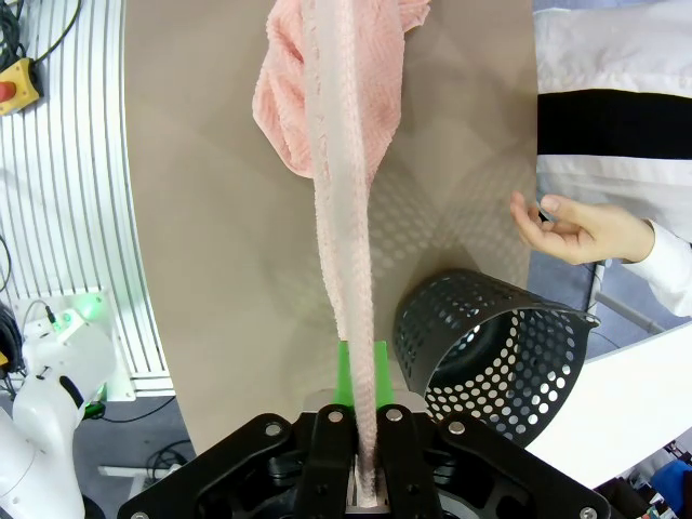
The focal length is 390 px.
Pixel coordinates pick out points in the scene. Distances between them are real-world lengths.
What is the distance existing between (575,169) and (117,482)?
242.1 cm

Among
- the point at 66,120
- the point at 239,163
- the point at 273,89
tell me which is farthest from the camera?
the point at 66,120

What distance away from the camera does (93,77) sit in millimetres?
506

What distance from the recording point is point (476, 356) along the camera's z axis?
0.63 meters

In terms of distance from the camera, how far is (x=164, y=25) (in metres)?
0.40

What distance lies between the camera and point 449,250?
576mm

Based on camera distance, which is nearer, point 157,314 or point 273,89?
point 273,89

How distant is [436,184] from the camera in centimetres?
53.9

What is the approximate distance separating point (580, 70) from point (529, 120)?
0.401 ft

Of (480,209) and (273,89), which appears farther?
(480,209)

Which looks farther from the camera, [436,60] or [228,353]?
[228,353]

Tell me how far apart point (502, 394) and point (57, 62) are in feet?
3.08

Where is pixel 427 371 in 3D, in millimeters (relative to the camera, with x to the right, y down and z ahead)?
(91, 119, 431)

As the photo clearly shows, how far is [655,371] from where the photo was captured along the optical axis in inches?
33.07

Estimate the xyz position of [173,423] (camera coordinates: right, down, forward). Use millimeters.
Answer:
(-828, 741, 1633)

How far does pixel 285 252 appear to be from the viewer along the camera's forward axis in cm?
53.0

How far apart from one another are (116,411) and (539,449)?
5.665 ft

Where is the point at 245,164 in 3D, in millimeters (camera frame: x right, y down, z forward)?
(-131, -132, 483)

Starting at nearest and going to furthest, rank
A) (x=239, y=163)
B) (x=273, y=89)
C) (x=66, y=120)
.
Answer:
(x=273, y=89), (x=239, y=163), (x=66, y=120)

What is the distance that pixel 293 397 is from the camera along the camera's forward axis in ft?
1.98

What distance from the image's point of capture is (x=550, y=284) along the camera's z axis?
1745 mm

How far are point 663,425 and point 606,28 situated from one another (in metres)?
1.32

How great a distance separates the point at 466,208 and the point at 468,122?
0.13m
